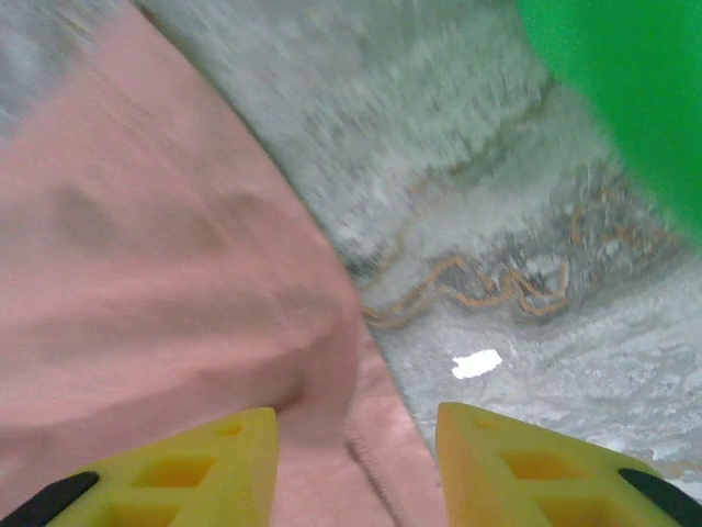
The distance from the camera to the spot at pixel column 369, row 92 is 12 cm.
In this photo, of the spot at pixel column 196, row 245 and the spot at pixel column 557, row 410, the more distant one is the spot at pixel column 557, row 410.
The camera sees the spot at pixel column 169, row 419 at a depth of 15 cm.
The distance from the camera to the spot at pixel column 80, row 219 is 13 cm.
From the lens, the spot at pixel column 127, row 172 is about 13 cm away.
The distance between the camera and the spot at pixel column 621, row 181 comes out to 13 cm.
